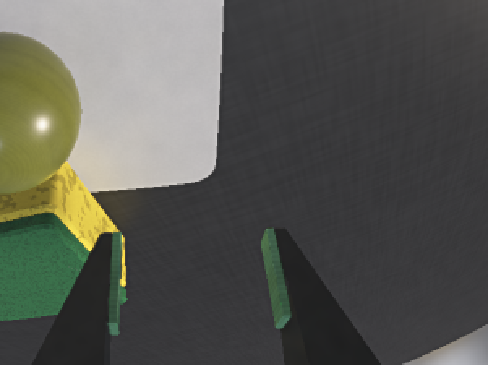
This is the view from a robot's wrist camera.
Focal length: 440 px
The vector from the ball at (2, 112) to pixel (333, 181) has a length of 136 mm.
Comparing pixel (252, 76) with the ball at (2, 112), the object at greater depth is pixel (252, 76).
Measured from the camera, pixel (415, 256) is 279 mm away.
Looking at pixel (378, 203) and pixel (188, 185), what sits nearer the lens is pixel (188, 185).
Pixel (154, 263) appears at a camera distance of 202 mm.
Measured from the camera, pixel (448, 269) is 326 mm away.
